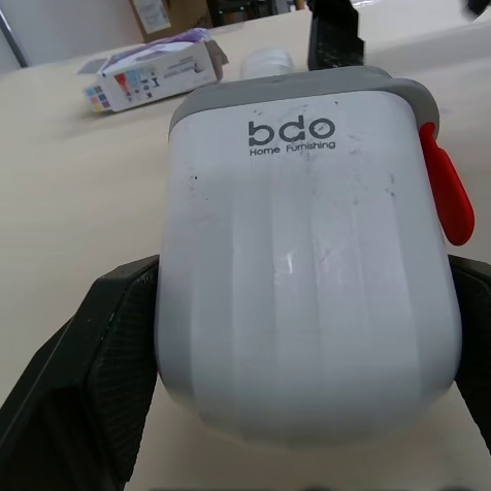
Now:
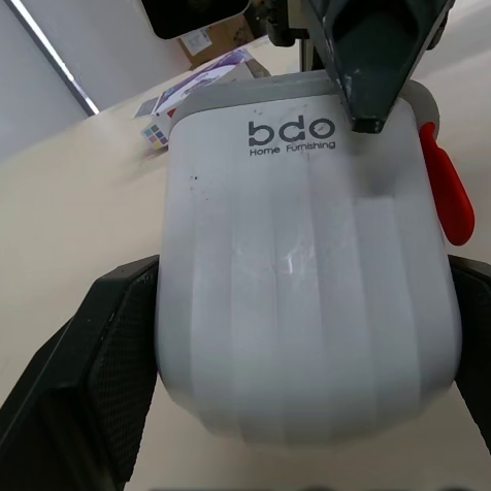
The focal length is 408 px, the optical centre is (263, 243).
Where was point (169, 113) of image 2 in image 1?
[117, 77]
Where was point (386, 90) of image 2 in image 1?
moved
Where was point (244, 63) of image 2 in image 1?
[204, 43]
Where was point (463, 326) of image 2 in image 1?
on the gripper
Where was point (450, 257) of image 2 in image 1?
on the gripper
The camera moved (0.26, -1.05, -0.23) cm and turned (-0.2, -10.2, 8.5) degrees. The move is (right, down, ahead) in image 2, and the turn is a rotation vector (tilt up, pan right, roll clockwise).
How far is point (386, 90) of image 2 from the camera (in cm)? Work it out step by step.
Same point in image 1: it moved, so can't triangulate
Estimated depth ≈ 7.0 cm
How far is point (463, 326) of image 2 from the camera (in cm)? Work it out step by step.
Same point in image 1: it moves with the camera, so can't triangulate
Estimated depth ≈ 8.0 cm
